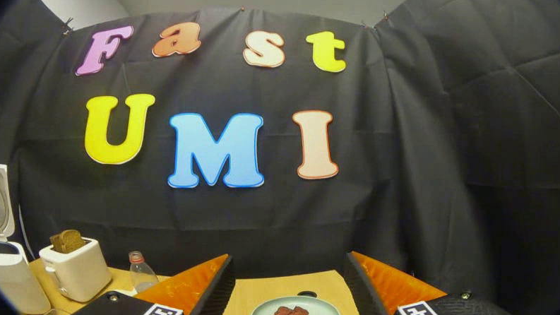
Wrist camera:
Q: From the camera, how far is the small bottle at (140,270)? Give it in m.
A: Somewhere near 0.328m.
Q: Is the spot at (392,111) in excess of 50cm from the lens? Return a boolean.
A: true
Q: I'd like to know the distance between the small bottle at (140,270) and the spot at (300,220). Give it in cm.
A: It's about 56.5cm.
